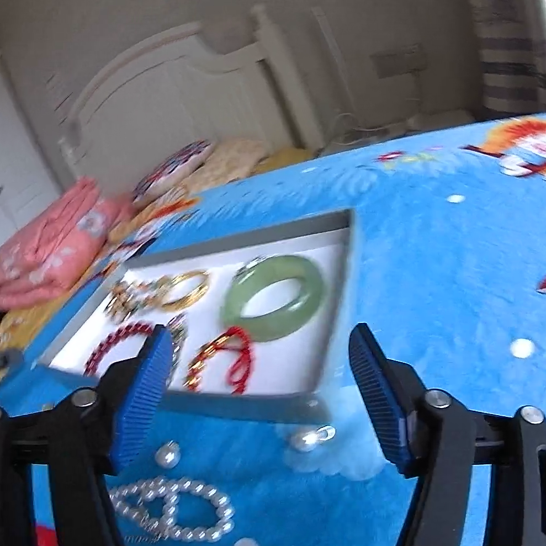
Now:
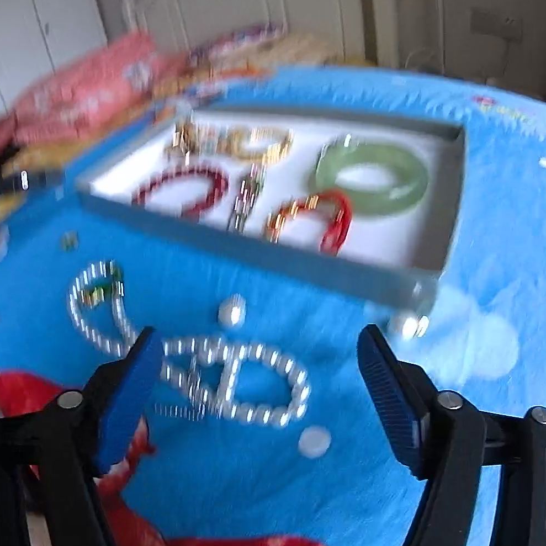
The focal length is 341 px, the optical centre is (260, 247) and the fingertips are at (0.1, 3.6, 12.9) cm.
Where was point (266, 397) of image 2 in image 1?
[199, 520]
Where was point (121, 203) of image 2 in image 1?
[77, 374]
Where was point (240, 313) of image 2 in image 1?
[175, 456]
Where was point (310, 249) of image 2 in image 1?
[223, 390]
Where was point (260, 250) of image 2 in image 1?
[185, 398]
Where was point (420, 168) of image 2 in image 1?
[316, 271]
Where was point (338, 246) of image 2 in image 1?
[246, 380]
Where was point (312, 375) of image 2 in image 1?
[236, 495]
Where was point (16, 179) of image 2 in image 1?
out of view
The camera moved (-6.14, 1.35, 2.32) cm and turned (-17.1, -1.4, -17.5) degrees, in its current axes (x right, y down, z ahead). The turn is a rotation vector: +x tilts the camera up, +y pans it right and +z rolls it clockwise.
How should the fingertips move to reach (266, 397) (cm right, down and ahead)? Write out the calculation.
In image 1: (199, 520)
Lens distortion: too large to triangulate
Estimated depth ≈ 13.8 cm
Right of the camera ≈ 0.2 cm
Down from the camera ≈ 6.5 cm
From the fingertips = (right, down, depth) − fingertips = (0.2, 6.5, 13.8) − (0.1, 3.6, 12.9) = (0.1, 2.9, 0.9) cm
Between the fingers? no
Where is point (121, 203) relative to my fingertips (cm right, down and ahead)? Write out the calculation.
In image 1: (77, 374)
Lens distortion: too large to triangulate
Estimated depth ≈ 23.0 cm
Right of the camera ≈ -10.0 cm
Down from the camera ≈ -3.2 cm
From the fingertips = (right, down, depth) − fingertips = (-10.0, -3.2, 23.0) − (0.1, 3.6, 12.9) = (-10.1, -6.8, 10.1) cm
Between the fingers? no
